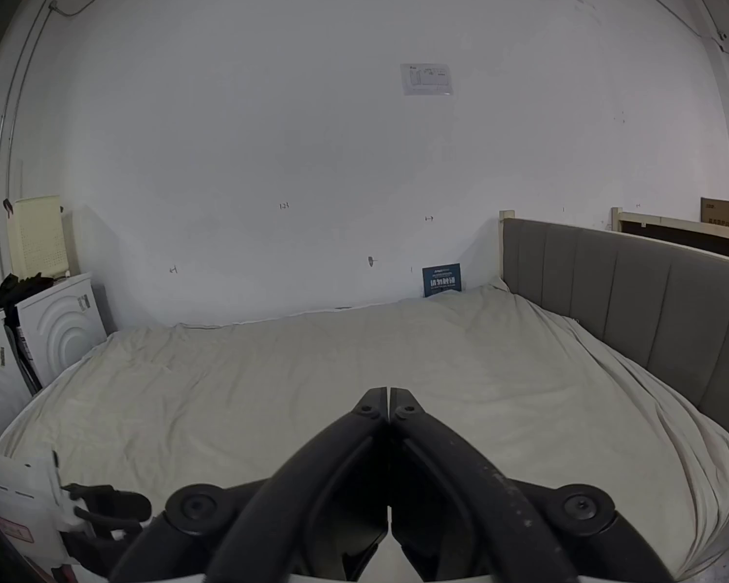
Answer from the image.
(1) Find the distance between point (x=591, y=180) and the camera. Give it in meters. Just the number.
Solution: 1.077
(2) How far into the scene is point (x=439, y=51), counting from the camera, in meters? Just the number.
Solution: 0.905
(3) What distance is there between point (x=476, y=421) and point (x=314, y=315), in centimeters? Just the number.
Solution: 81.8
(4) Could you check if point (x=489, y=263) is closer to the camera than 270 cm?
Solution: yes
